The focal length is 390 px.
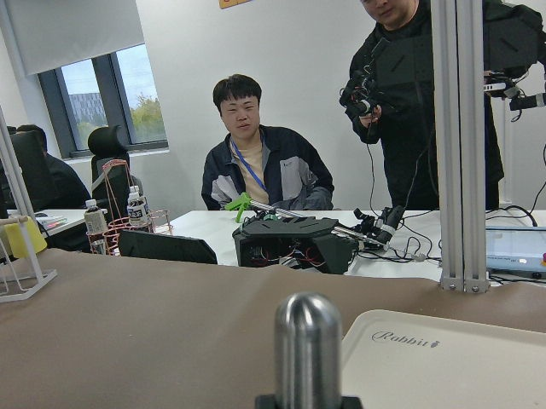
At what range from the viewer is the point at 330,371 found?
0.394 feet

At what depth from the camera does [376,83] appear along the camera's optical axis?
1188 millimetres

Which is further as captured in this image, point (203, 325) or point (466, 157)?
point (203, 325)

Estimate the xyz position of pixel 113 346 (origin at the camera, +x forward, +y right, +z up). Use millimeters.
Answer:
(641, -260, -233)

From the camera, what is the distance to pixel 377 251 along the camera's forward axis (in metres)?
1.08

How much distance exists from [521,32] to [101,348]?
1184mm

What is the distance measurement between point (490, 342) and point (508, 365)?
0.142 feet

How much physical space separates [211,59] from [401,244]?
223.9 cm

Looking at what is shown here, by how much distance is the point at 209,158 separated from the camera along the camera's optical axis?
6.135ft

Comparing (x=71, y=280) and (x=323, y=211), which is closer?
(x=71, y=280)

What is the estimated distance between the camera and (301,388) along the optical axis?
118mm

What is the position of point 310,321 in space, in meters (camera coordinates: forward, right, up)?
(0.123, 0.011, -0.037)

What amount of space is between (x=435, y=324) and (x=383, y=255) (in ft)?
1.65

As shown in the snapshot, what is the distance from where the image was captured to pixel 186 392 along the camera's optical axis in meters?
0.51

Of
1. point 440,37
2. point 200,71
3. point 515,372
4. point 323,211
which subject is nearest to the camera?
point 515,372

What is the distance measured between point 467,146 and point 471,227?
124mm

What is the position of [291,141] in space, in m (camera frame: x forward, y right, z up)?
(1.804, 0.079, 0.285)

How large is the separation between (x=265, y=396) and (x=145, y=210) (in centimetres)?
123.8

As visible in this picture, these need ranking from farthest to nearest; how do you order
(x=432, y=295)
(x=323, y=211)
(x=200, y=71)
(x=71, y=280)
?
(x=200, y=71) → (x=323, y=211) → (x=71, y=280) → (x=432, y=295)

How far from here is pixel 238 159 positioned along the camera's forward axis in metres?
1.79

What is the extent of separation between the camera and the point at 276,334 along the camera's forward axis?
0.428ft

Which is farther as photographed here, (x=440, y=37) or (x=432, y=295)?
(x=432, y=295)

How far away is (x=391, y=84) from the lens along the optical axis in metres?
1.17
